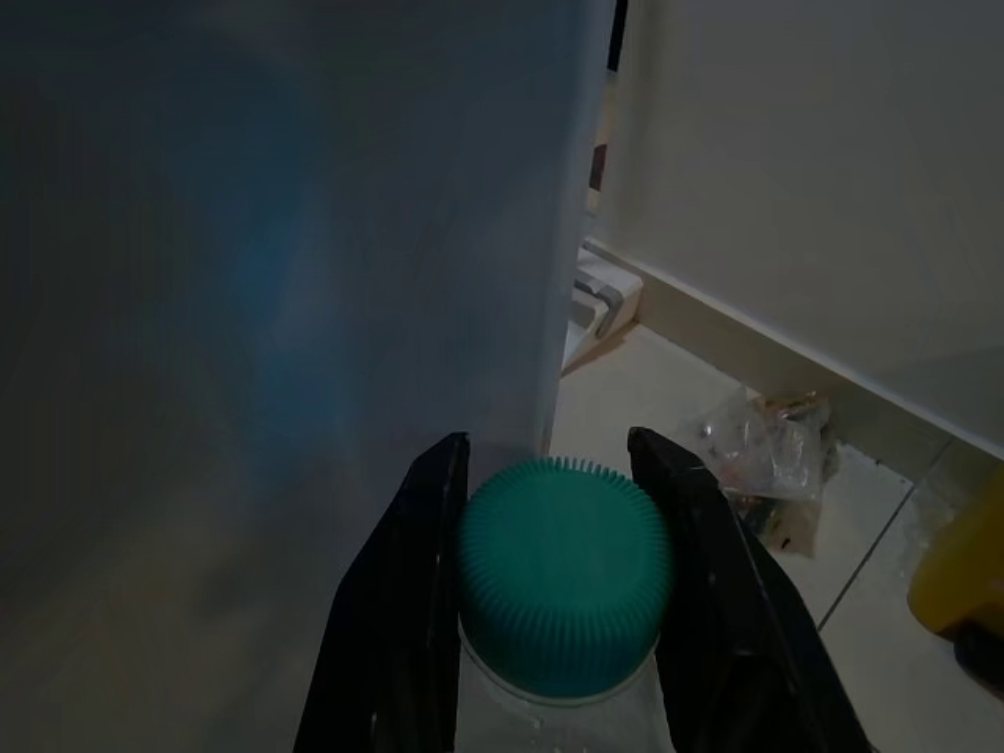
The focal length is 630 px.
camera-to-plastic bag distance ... 26.1 inches.
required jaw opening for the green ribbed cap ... 1.0 inches.
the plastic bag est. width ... 4.0 inches.
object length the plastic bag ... 5.7 inches.
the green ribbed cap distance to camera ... 3.0 inches.
